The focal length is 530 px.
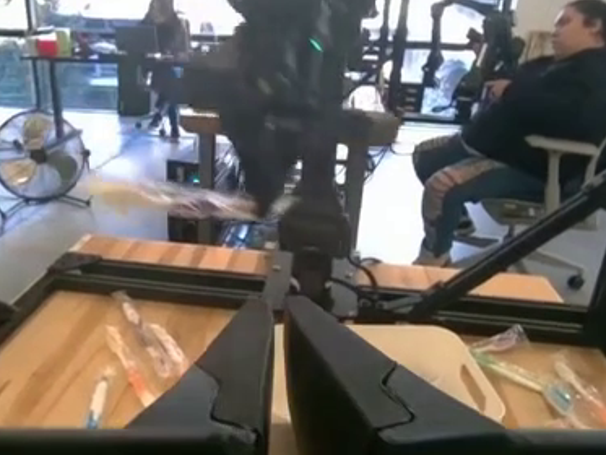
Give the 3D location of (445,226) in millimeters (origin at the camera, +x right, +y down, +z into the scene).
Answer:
(651, -4, 2541)

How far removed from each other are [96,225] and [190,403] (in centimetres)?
323.4

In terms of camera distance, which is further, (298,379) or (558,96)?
(558,96)

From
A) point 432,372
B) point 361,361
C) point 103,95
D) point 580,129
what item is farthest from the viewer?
point 103,95

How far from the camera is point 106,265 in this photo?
0.778 m

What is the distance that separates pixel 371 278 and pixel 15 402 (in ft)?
1.563

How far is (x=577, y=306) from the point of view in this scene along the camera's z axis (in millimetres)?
758

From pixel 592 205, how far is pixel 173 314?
1.708 ft

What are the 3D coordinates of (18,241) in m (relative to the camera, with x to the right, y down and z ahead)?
(-1.590, 0.079, 2.767)

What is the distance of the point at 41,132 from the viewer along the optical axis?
125.10 inches

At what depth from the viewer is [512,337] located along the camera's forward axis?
0.687m

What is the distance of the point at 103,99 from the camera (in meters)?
4.444

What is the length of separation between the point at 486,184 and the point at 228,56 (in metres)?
2.204

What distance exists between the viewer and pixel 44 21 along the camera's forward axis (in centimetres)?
433.4

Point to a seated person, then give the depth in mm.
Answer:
(533,127), 2204 mm

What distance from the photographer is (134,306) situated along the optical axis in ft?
2.297

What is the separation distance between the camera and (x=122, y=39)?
4.045 metres
